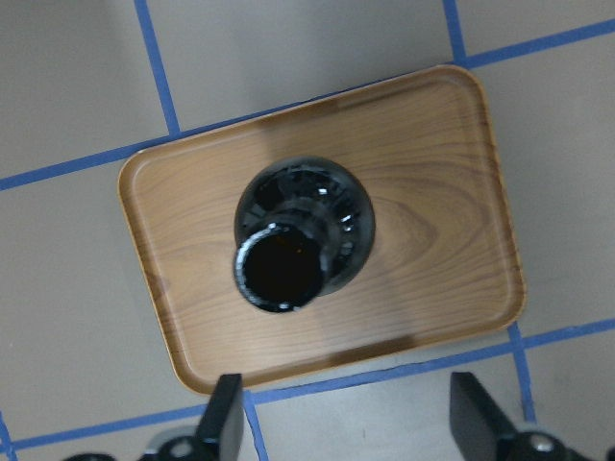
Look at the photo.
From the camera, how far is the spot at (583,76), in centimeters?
35.5 cm
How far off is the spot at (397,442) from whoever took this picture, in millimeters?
403 mm
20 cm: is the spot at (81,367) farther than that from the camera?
yep
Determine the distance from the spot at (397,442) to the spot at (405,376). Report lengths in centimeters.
6.3 cm
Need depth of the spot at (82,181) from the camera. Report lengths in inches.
15.2 in
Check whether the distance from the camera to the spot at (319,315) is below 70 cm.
yep
